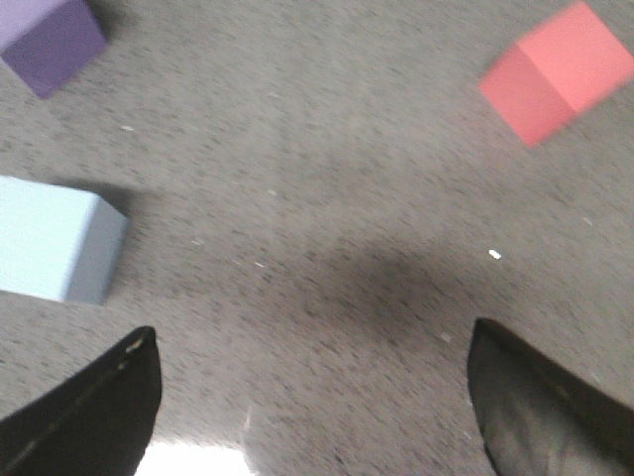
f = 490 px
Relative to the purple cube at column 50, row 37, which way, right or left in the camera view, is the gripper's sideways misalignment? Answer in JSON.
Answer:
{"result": "right"}
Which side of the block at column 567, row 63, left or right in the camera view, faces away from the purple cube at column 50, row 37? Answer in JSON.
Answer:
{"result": "right"}
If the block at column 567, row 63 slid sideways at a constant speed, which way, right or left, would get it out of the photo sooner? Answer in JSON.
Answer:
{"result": "right"}
